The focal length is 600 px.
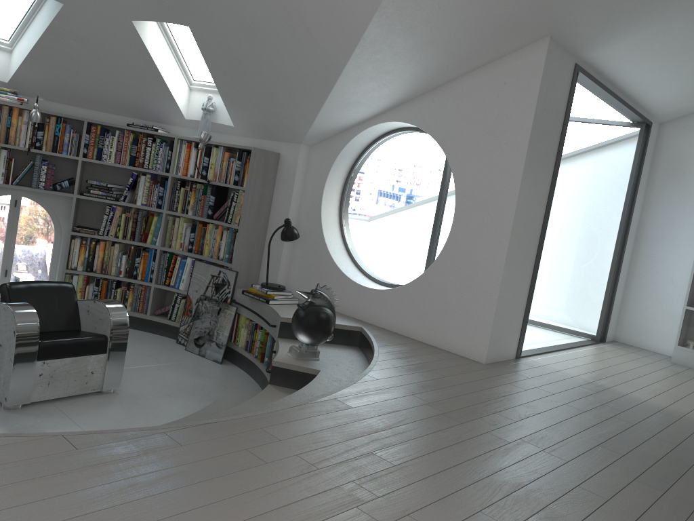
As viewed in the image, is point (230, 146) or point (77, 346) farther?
point (230, 146)

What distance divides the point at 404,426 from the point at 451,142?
2617 mm

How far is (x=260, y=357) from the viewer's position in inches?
212

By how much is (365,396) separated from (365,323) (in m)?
1.95

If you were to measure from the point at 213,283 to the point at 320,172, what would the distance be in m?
1.50

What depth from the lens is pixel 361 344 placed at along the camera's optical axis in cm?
497

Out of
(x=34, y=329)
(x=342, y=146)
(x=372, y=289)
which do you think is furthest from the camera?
(x=342, y=146)

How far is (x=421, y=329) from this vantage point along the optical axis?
16.1ft

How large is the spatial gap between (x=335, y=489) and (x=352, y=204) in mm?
33628

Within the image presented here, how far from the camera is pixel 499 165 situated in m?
4.54

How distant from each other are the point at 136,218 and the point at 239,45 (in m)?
2.30

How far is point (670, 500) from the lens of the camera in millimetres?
2611

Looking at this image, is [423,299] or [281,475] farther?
[423,299]

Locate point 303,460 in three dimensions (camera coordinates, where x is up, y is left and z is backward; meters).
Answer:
(-0.85, 0.17, -2.35)

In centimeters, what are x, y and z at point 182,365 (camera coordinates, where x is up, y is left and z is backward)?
(-110, 148, -540)

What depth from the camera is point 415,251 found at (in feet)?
82.3

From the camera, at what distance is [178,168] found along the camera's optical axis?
6.14m

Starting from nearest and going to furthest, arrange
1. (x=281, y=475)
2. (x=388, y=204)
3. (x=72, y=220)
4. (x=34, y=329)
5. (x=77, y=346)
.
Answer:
(x=281, y=475), (x=34, y=329), (x=77, y=346), (x=72, y=220), (x=388, y=204)

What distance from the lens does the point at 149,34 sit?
216 inches

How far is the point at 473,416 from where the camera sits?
10.7 feet

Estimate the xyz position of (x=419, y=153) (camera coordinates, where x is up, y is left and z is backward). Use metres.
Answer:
(5.24, -4.26, -35.49)

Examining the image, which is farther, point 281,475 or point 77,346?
point 77,346

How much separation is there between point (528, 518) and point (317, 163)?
4.12 metres
